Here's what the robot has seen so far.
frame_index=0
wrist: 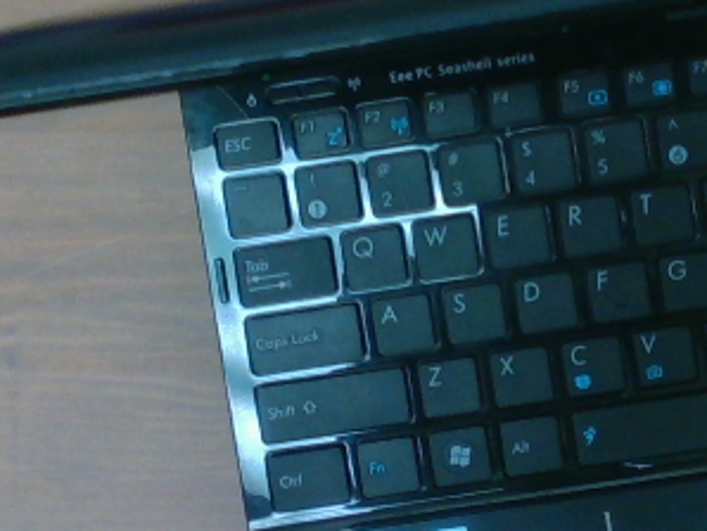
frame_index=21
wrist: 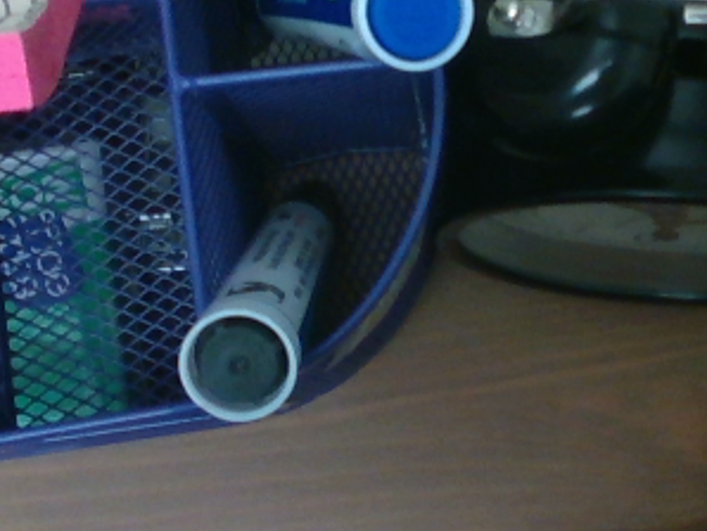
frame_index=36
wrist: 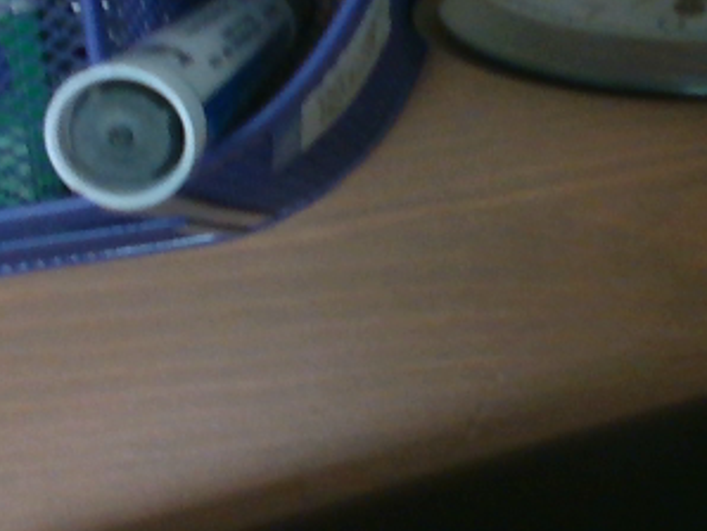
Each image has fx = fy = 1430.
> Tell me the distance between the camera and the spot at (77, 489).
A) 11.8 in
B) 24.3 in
A)
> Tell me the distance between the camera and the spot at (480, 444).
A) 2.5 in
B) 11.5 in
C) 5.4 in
B)
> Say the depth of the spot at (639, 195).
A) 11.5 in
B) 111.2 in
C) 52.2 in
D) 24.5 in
A)
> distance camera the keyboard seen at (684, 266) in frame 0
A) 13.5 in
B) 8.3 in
A)
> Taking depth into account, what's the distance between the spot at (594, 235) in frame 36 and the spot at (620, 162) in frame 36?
0.6 in
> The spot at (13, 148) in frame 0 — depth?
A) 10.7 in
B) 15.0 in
B)
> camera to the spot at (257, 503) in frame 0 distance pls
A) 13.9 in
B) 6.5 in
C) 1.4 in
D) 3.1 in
A)
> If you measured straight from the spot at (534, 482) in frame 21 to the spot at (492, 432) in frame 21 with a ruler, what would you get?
0.6 in
